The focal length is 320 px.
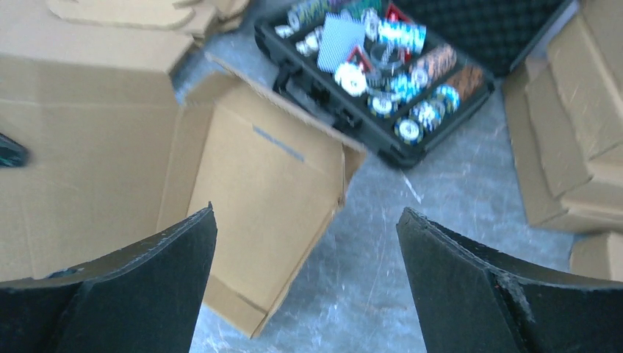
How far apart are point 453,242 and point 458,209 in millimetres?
368

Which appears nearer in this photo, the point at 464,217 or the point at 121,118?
the point at 121,118

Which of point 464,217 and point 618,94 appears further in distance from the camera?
point 464,217

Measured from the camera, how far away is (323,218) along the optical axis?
0.258 meters

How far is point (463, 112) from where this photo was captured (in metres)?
0.442

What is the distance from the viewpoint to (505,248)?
409 millimetres

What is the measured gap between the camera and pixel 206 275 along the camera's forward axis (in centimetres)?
13.5

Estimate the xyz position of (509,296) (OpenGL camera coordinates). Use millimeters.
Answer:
(42, -25, -66)

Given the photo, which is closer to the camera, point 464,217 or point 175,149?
point 175,149

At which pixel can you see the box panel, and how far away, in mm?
(257, 192), 281 mm

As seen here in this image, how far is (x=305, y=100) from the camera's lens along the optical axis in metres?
0.496

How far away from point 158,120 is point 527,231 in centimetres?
46.0

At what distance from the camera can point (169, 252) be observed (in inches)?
3.87

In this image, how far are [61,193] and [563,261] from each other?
54.4 cm

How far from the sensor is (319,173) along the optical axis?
247 millimetres

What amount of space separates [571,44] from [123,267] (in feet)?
1.676

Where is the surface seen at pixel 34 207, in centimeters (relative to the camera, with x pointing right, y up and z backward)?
(-18.4, -2.0, -21.1)

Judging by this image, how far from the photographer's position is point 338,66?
0.466 meters
